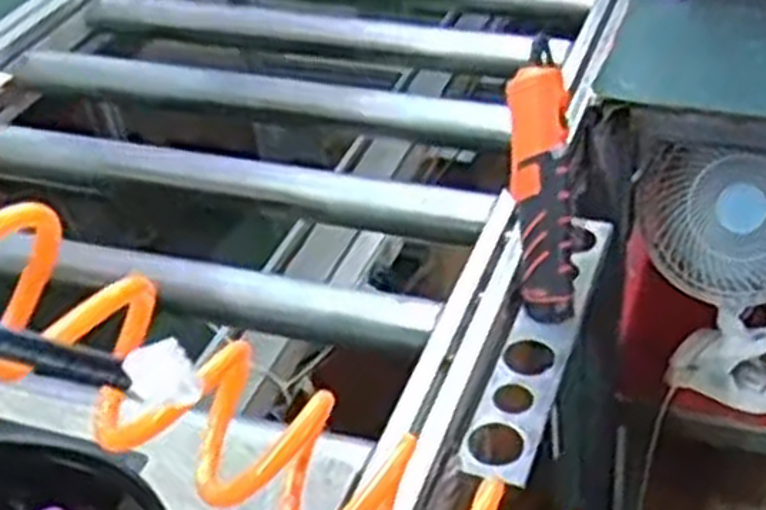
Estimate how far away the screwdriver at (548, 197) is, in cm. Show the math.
Opposite edges: (535, 39), (568, 319)
True size parallel to the image plane ≈ 21.9 cm
Size in the image = √((568 − 535)² + (319 − 39)²) = 282 px
Focal length ≈ 1040 px
Depth = focal length × true size ÷ size in the image = 1040 × 21.9 ÷ 282 = 80.8 cm
